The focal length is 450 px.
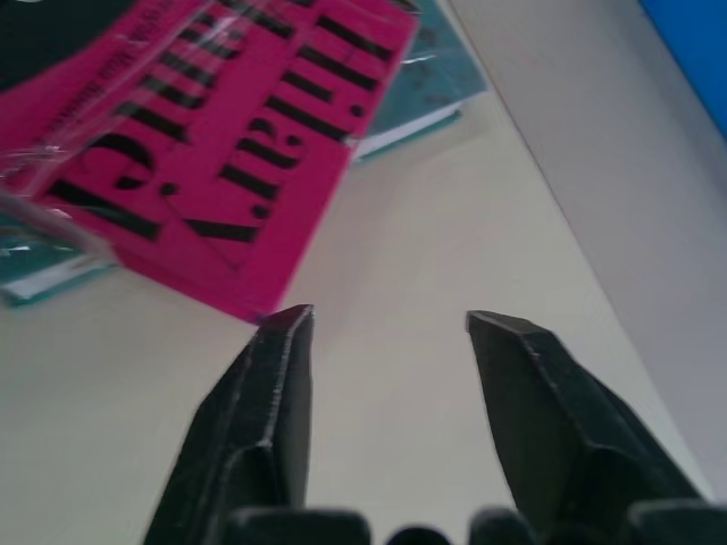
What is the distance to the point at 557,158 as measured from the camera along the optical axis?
0.267 m

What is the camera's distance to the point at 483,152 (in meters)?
0.253

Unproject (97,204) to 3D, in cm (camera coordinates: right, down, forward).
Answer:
(-8.6, -2.2, 14.7)

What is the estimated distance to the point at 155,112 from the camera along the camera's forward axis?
161 mm

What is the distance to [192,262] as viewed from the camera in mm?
150

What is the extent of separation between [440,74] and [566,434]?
0.661 ft

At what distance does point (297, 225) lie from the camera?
163 mm

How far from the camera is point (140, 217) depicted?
15.0cm

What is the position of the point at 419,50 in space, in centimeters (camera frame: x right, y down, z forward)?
(3.1, -11.0, 22.1)

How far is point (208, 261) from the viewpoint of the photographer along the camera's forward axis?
0.498 feet

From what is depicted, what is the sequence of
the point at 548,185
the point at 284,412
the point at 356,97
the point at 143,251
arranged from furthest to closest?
the point at 548,185 > the point at 356,97 > the point at 143,251 > the point at 284,412

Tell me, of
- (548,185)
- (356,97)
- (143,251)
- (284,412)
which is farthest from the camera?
(548,185)

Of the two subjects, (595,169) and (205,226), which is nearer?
(205,226)

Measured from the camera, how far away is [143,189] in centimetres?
15.3

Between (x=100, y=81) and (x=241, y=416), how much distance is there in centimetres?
15.1

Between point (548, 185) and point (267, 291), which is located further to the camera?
point (548, 185)

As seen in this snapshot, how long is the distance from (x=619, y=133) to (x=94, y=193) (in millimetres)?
299

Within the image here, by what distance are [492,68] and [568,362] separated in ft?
0.801

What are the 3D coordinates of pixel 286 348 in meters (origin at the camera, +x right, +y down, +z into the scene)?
(-0.012, 0.013, 0.075)

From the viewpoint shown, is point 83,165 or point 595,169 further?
point 595,169

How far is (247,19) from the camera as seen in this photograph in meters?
0.182

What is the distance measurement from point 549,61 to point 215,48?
21.2cm

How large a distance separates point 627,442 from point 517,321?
0.031 metres
